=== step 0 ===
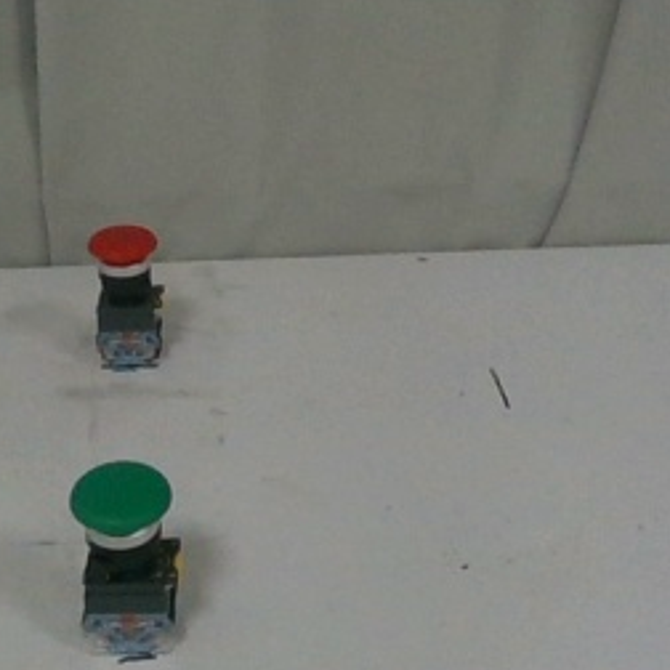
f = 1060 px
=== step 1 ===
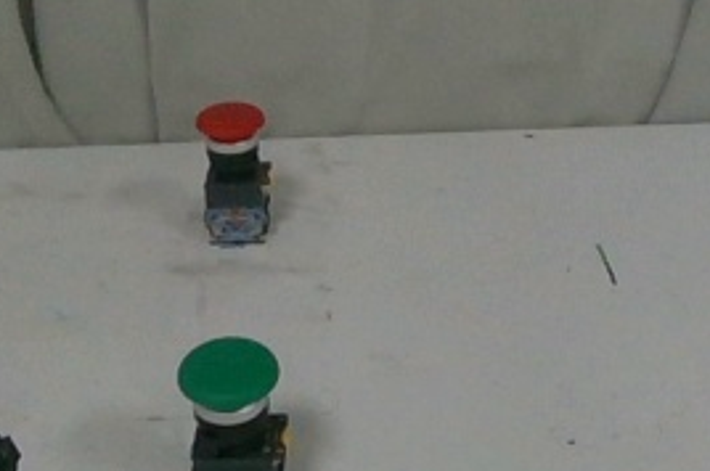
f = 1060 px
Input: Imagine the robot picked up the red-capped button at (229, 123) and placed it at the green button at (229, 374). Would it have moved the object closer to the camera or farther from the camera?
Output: closer
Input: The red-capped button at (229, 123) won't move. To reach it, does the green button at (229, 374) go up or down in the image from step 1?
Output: up
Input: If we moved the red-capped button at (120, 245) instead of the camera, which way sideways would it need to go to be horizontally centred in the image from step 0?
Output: right
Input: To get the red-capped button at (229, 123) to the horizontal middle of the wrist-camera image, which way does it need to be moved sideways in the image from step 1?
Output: right
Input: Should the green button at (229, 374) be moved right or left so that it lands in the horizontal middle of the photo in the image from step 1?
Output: right
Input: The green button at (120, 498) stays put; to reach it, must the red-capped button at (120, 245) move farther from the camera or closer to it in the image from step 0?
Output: closer
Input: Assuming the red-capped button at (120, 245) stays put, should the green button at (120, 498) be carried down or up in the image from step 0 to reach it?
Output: up
